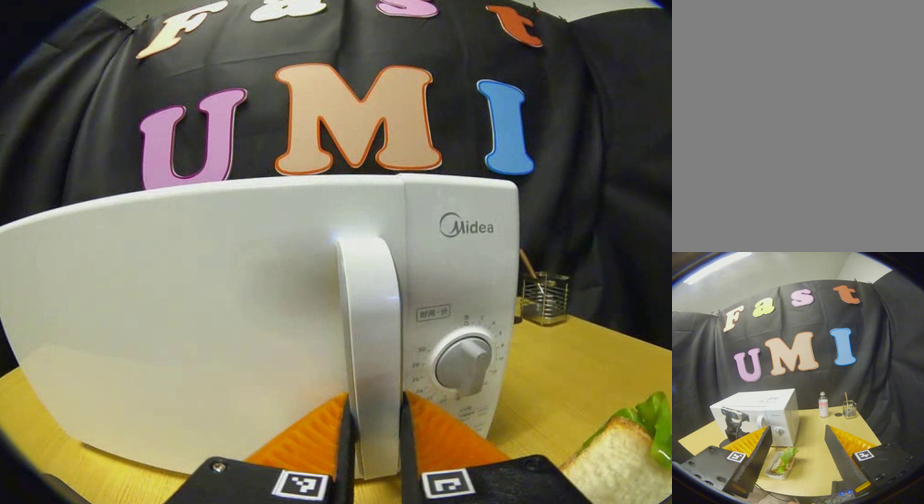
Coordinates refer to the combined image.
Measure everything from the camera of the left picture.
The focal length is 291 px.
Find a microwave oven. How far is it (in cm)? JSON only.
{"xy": [191, 317], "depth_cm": 11.4}
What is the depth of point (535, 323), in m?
0.507
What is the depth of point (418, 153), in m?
0.552
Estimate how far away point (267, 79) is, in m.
0.479
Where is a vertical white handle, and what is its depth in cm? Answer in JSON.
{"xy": [371, 334], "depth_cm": 10.2}
